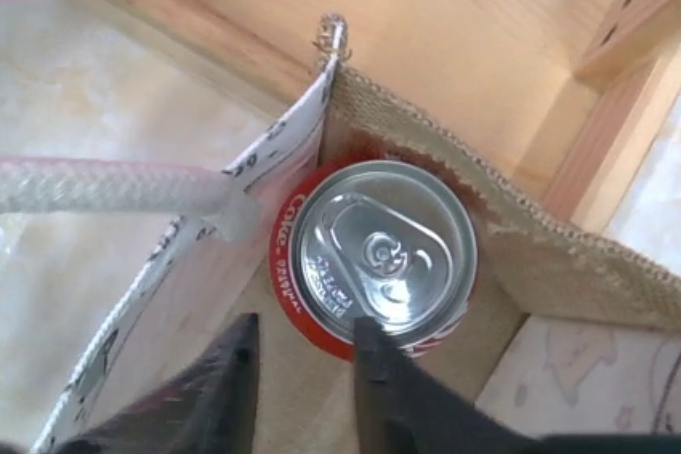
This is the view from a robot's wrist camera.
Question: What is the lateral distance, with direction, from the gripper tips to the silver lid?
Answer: 2.2 cm right

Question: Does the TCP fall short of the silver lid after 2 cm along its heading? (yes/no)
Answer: yes

